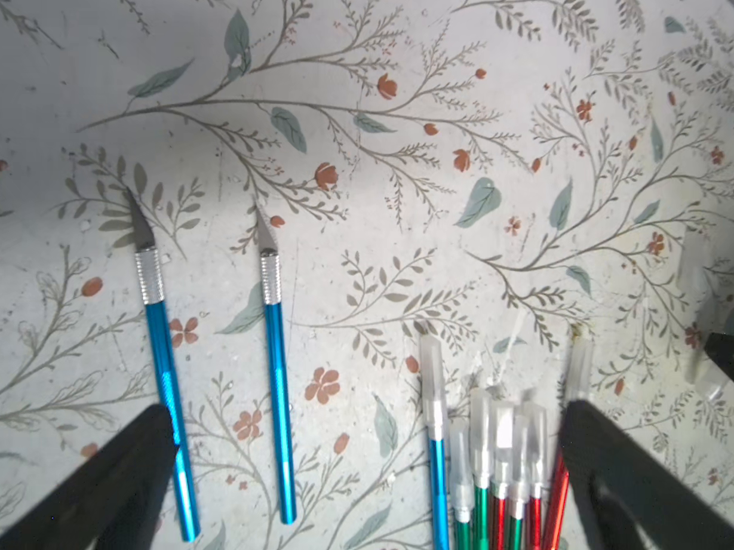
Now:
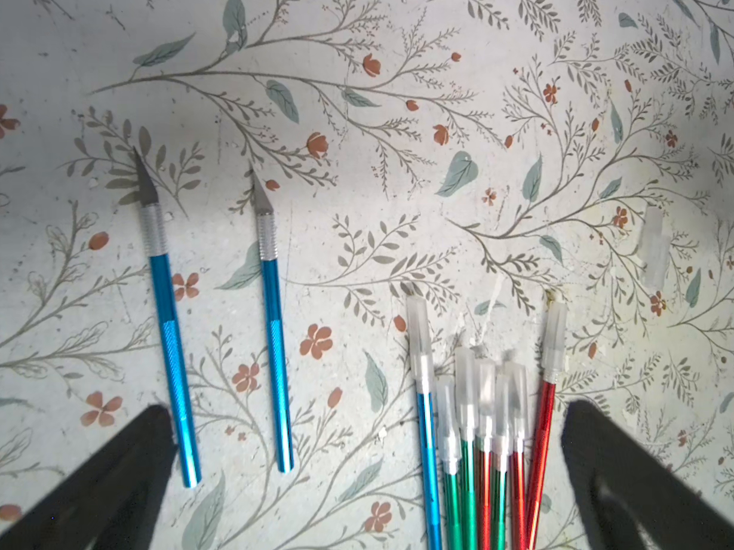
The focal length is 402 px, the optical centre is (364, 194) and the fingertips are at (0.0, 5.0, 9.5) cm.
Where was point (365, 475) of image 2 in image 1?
[372, 522]
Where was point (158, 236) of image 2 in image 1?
[155, 282]
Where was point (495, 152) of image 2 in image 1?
[521, 177]
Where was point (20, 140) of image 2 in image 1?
[7, 182]
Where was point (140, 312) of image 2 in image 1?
[136, 360]
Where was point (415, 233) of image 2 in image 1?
[431, 267]
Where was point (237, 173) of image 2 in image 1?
[239, 210]
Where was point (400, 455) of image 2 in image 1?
[409, 501]
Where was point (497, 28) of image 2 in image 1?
[527, 40]
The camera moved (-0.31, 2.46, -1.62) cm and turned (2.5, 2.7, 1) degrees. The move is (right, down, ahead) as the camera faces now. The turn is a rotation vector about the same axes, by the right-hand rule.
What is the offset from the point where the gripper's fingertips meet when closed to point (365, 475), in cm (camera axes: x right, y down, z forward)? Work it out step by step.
Same point in image 1: (372, 522)
Lens distortion: small
With the camera's turn undone = (372, 522) rotated by (-2.5, -2.7, -1) degrees = (359, 552)
Shift in y = 552 - 475 = 77 px
Pixels from centre = 552 - 194 = 358 px
Depth = (focal length * move down - pixels from centre * move ahead) / shift = (402 * 2.46 - 358 * (-1.62)) / 77 = (988.92 - (-579.96)) / 77 = 1568.88 / 77 = 20.4 cm
Right of the camera ~ 0.1 cm
Down from the camera ~ 13.4 cm
Offset = (right, down, depth) - fingertips = (0.1, 13.4, 20.4) - (0.0, 5.0, 9.5) = (0.1, 8.4, 10.9) cm
Would closing now pinch that exact spot? no
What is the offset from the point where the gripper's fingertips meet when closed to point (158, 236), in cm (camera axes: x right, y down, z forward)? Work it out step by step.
Same point in image 1: (155, 282)
Lens distortion: small
With the camera's turn undone = (155, 282) rotated by (-2.5, -2.7, -1) degrees = (130, 307)
Shift in y = 307 - 236 = 71 px
Pixels from centre = 307 - 194 = 113 px
Depth = (focal length * move down - pixels from centre * move ahead) / shift = (402 * 2.46 - 113 * (-1.62)) / 71 = (988.92 - (-183.06)) / 71 = 1171.98 / 71 = 16.5 cm
Right of the camera = (x - centre x) * depth / focal length = (158 - 364) * 16.5 / 402 = -8.5 cm
Down from the camera = (y - centre y) * depth / focal length = (236 - 194) * 16.5 / 402 = 1.7 cm
Offset = (right, down, depth) - fingertips = (-8.5, 1.7, 16.5) - (0.0, 5.0, 9.5) = (-8.5, -3.3, 7.0) cm
Would closing now pinch that exact spot? no
